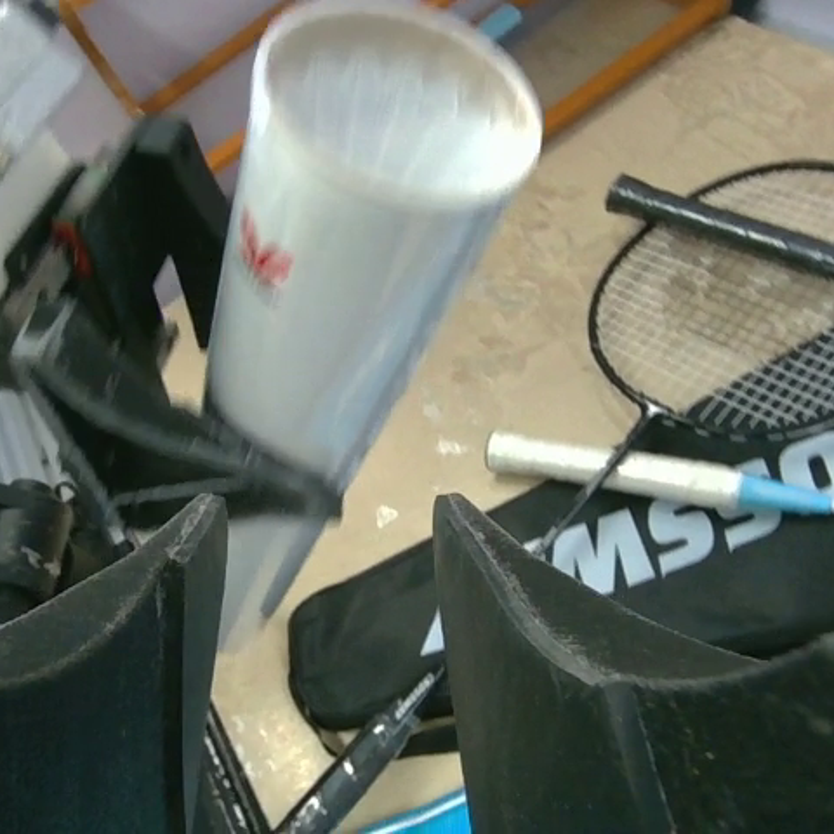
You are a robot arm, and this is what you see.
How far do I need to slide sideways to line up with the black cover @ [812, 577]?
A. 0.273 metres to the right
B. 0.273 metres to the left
A
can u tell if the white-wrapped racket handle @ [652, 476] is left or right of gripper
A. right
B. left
A
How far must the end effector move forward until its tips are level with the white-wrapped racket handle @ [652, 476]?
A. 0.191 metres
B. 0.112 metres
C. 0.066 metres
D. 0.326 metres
A
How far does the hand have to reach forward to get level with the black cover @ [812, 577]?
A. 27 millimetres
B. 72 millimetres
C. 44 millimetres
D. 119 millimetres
D
